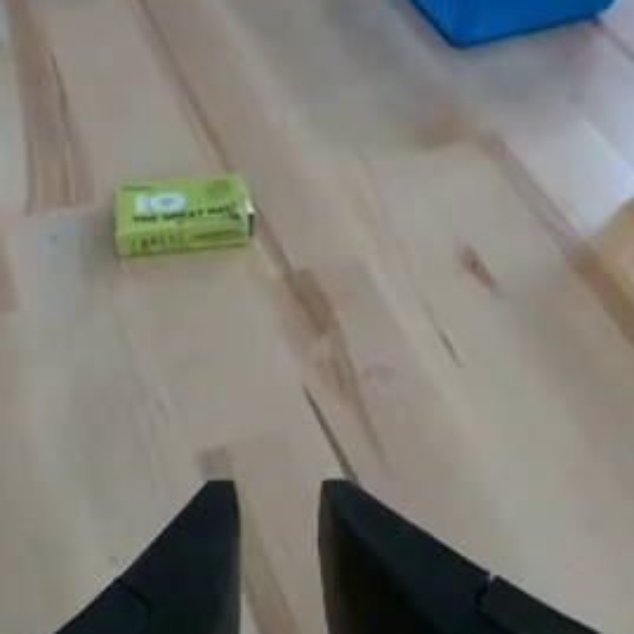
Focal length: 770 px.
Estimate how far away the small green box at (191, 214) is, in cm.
29.7
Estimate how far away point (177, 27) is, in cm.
38.8
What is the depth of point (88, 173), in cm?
32.9
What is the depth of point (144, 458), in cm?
25.2
